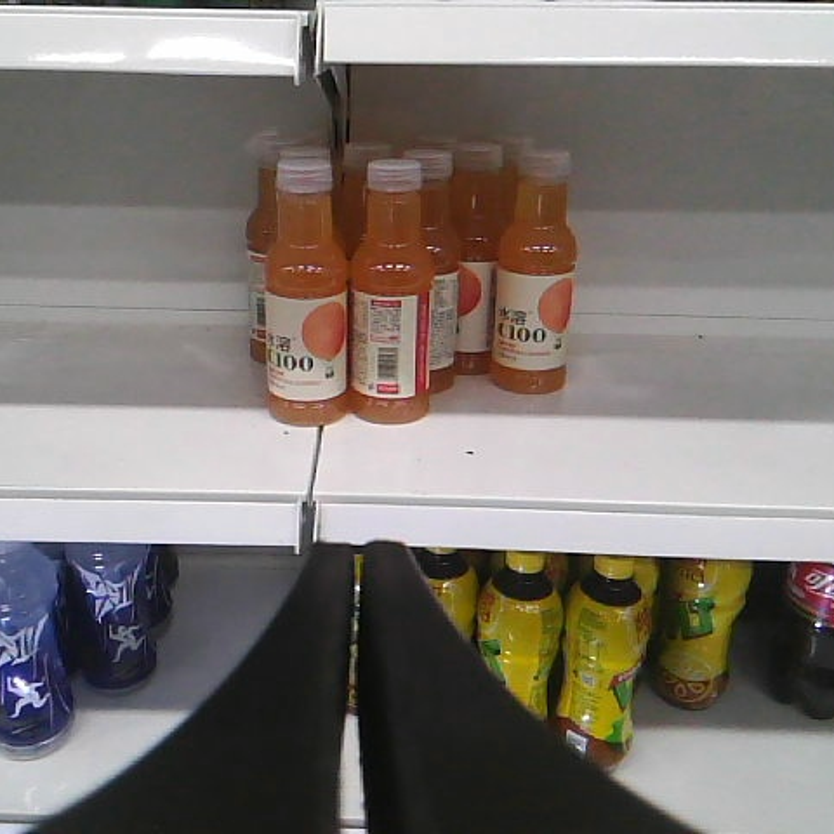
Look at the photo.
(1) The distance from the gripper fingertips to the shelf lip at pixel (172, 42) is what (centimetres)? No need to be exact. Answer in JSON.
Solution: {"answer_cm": 40}
